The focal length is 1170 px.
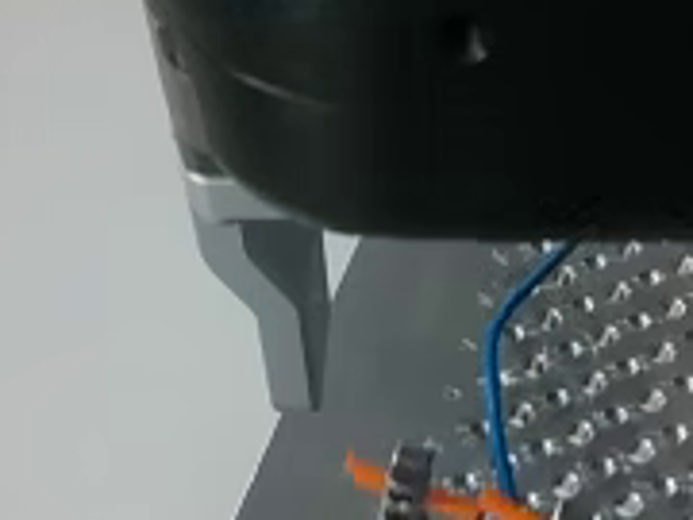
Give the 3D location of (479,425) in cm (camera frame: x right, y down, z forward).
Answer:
(4.2, 5.3, 36.9)

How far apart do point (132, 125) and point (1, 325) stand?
98 mm

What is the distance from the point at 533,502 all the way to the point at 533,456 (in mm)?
15

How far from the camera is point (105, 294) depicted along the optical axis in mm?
398

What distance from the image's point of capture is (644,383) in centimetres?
37.9

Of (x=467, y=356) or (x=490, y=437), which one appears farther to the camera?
(x=467, y=356)

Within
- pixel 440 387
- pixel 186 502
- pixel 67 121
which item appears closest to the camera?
pixel 186 502

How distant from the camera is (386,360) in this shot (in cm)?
38.3

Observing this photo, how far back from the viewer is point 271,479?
35.5 cm

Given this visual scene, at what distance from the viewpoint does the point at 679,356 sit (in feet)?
1.267

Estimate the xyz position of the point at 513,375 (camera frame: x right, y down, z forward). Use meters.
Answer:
(0.055, 0.038, 0.380)

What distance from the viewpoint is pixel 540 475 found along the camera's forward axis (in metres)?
0.357

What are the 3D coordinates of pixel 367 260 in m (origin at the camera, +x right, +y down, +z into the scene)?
(0.007, 0.000, 0.409)

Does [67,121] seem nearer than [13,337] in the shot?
No

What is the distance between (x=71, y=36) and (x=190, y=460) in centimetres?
19.7

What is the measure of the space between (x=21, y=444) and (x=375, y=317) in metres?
0.118

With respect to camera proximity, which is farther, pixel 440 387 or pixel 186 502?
pixel 440 387

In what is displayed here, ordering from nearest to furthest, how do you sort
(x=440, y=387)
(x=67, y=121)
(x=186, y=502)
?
(x=186, y=502) → (x=440, y=387) → (x=67, y=121)

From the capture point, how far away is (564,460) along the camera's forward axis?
1.183ft

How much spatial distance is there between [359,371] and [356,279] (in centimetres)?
3.8

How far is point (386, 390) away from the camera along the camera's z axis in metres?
0.376

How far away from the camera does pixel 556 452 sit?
1.190ft
